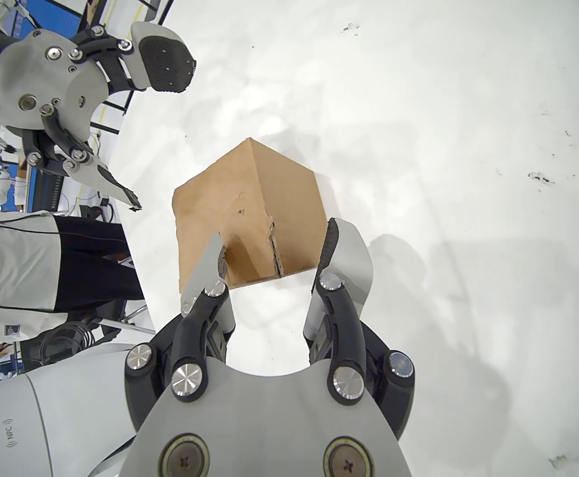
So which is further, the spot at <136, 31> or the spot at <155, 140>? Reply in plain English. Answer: The spot at <155, 140>, I'd say.
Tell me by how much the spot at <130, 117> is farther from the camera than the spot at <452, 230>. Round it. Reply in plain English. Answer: Roughly 32 cm.
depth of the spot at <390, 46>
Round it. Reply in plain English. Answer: Roughly 15 cm.
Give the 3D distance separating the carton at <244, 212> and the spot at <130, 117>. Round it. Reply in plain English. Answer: I'd say 49 cm.
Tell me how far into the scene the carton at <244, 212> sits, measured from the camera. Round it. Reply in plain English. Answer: Around 12 cm.
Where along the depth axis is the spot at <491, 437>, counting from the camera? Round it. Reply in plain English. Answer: The spot at <491, 437> sits about 11 cm away.
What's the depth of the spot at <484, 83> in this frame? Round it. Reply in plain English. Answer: 12 cm from the camera.
